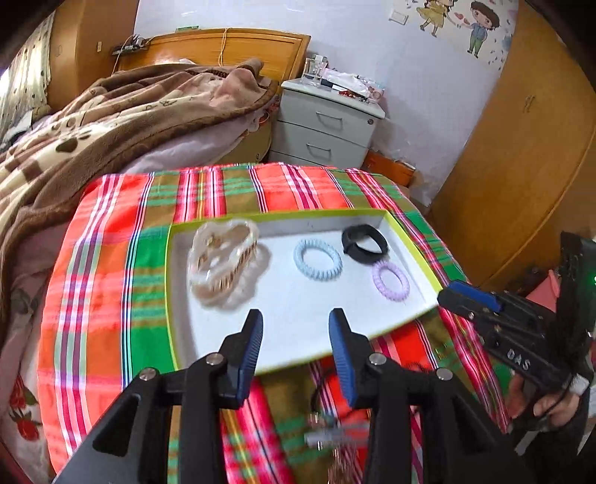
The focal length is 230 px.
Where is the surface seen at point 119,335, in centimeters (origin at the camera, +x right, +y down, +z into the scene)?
(-15.6, 7.1, 15.2)

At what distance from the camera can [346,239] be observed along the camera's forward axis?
10.48 inches

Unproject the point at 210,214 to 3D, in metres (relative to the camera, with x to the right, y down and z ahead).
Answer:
(-0.101, -0.050, 0.259)

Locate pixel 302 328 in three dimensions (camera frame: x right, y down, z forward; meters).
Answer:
(0.007, 0.066, 0.201)

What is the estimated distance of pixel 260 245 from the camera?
251mm

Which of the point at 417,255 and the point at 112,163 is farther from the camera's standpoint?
the point at 112,163

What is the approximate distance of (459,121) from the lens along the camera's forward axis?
0.906m

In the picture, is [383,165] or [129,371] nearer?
[129,371]

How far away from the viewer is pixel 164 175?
0.291 meters

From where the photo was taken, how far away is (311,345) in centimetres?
19.3

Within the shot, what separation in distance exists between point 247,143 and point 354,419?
2.702ft

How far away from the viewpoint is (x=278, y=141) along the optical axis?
2.840 ft

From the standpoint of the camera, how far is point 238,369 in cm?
7.5

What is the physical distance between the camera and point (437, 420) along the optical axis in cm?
4.7

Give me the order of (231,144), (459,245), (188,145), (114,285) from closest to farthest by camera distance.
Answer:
(114,285) → (188,145) → (231,144) → (459,245)

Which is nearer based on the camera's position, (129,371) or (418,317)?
(129,371)

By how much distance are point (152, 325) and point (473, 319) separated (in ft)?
0.895

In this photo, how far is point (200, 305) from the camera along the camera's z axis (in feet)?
0.630

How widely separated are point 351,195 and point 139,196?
1.059 ft

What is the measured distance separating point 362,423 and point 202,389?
0.543 ft

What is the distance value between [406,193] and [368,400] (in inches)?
49.42

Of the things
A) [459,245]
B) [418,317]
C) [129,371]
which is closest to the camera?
[129,371]

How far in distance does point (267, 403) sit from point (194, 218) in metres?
0.213
